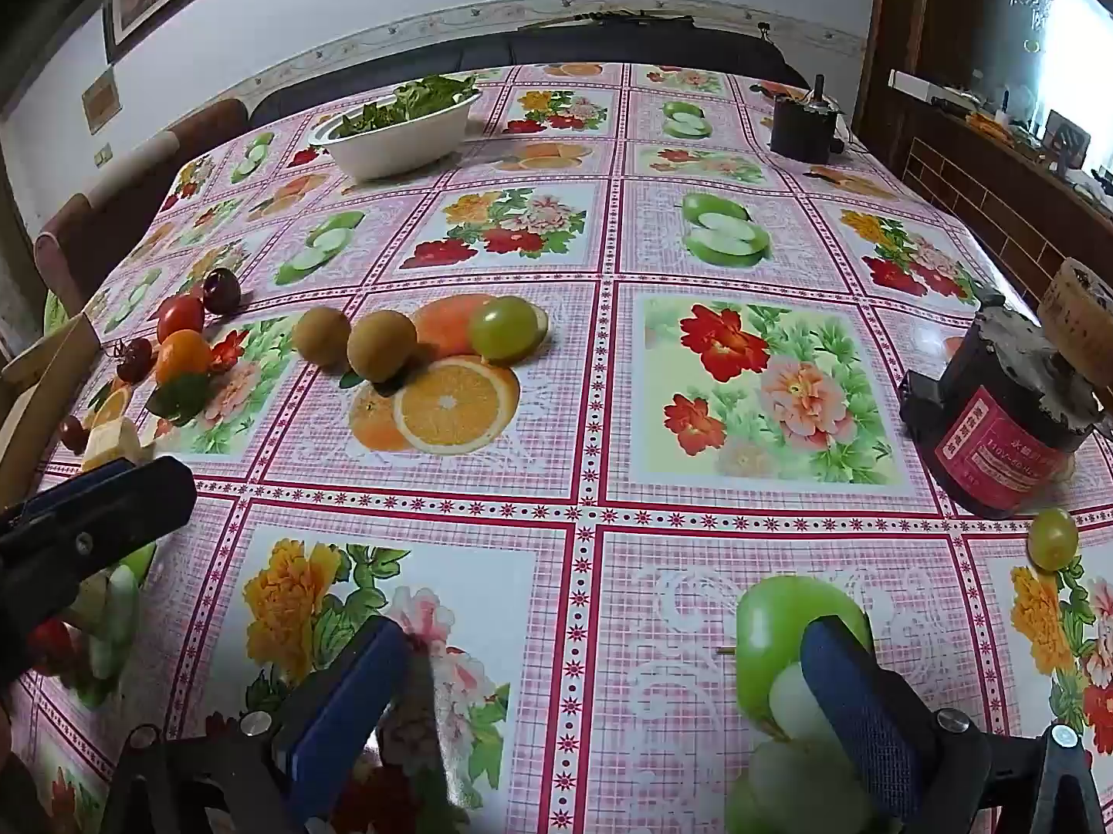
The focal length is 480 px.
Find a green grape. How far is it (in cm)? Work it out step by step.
Position in the image: (509, 328)
Edge pixels: (471, 345), (543, 312)
Apparent span = sqrt((543 - 471)^2 + (345 - 312)^2) = 79 px
Physical span ≈ 2.9 cm
Distance = focal length * physical span / apparent span = 480 * 2.9 / 79 = 17.6 cm
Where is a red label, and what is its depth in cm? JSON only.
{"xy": [997, 464], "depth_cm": 11.2}
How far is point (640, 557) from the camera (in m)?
0.125
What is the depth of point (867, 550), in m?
0.124
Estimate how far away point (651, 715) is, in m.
0.100
